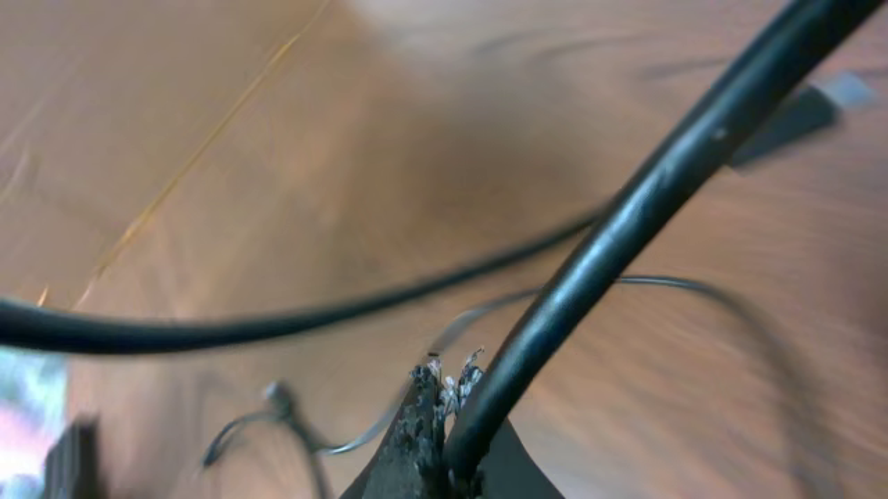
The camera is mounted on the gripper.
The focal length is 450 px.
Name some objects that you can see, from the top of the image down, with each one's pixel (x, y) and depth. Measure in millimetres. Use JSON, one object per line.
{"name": "black cable", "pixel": [806, 31], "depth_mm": 47}
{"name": "black cable", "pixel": [812, 456], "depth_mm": 196}

